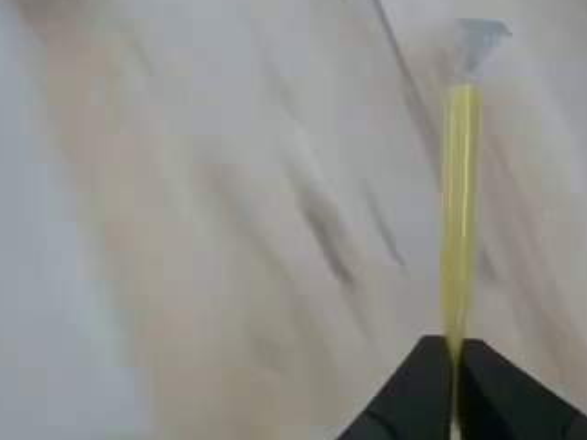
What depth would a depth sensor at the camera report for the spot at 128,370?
It's about 21.3 cm away.
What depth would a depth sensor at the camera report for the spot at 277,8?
It's about 21.8 cm away.
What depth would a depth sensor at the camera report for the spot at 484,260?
It's about 19.2 cm away.
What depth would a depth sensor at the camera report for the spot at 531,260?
It's about 18.9 cm away.
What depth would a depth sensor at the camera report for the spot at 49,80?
It's about 23.2 cm away.
